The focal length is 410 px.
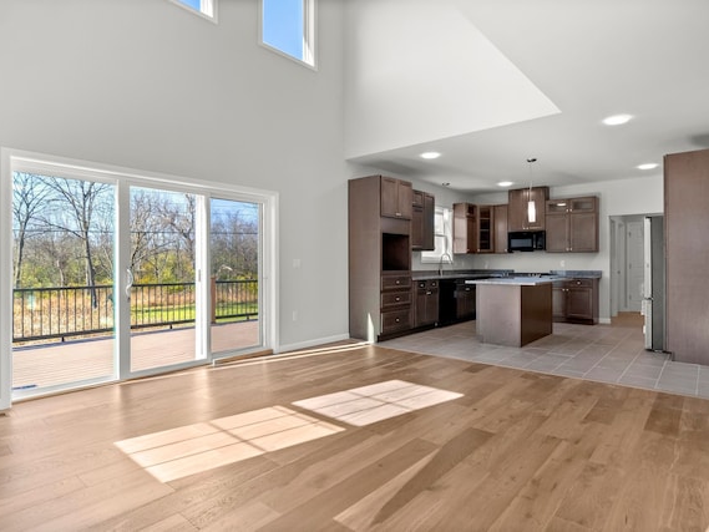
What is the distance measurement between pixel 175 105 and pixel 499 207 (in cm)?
646

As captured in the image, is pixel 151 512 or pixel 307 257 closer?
pixel 151 512

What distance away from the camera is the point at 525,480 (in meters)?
2.11

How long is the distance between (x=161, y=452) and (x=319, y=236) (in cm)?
371

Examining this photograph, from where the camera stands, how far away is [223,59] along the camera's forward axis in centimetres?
475

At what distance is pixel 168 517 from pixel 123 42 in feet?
13.4

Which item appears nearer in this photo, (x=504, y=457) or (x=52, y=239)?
(x=504, y=457)

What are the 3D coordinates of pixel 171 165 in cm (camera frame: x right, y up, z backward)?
(-189, 104, -432)

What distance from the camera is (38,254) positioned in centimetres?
366

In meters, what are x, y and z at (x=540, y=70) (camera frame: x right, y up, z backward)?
(1.49, 1.56, -3.29)

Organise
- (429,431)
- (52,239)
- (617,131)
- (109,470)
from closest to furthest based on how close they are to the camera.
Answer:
(109,470), (429,431), (52,239), (617,131)

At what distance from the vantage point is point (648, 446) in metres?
2.47

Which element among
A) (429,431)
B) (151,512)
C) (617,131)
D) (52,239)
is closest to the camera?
(151,512)

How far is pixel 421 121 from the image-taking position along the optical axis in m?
5.27

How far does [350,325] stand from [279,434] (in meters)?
3.49

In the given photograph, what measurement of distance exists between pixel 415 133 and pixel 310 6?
7.95 feet

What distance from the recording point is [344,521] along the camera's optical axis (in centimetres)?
179

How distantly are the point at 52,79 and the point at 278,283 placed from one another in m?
2.96

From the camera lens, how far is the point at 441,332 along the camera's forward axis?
6657 millimetres

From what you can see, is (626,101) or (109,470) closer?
(109,470)

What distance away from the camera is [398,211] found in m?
6.12

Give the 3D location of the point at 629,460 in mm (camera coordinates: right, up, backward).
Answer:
(1551, -1094, -2304)

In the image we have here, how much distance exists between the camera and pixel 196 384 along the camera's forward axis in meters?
3.96
